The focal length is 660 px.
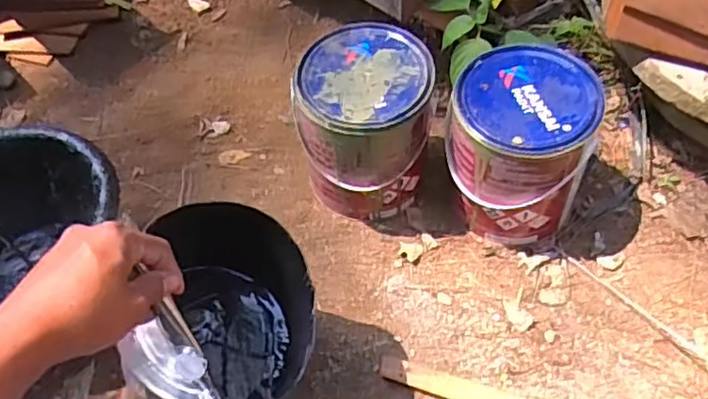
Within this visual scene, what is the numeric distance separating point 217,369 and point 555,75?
515mm

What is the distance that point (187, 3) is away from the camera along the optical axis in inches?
46.24

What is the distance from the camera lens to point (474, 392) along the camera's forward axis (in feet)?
2.46

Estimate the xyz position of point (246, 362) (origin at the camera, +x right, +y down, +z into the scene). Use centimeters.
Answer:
(-12.5, 19.0, 76.6)

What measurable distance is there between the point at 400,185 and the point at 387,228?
7.7 centimetres

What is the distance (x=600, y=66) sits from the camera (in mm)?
966

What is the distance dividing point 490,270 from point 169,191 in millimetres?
463

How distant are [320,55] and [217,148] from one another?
0.27 metres

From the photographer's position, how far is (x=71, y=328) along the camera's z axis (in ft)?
1.28

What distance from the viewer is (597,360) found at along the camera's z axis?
0.76m

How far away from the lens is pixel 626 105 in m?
0.93

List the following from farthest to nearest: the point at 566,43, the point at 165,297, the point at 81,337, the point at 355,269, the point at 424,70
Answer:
the point at 566,43 > the point at 355,269 > the point at 424,70 > the point at 165,297 > the point at 81,337

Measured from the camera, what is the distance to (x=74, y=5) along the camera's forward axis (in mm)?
1173

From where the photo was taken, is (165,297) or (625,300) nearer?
(165,297)

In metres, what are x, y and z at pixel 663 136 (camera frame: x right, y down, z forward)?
(0.429, -0.087, 0.915)

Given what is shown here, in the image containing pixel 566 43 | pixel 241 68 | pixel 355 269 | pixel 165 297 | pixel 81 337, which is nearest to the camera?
pixel 81 337

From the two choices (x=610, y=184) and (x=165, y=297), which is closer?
(x=165, y=297)

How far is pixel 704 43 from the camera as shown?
2.487 ft

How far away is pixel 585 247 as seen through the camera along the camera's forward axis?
0.84 meters

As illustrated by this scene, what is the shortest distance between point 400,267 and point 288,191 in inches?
7.78

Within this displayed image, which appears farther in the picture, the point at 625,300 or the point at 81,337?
the point at 625,300

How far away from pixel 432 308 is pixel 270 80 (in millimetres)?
455

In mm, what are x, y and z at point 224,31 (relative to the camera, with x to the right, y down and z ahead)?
(-220, -285, 1121)
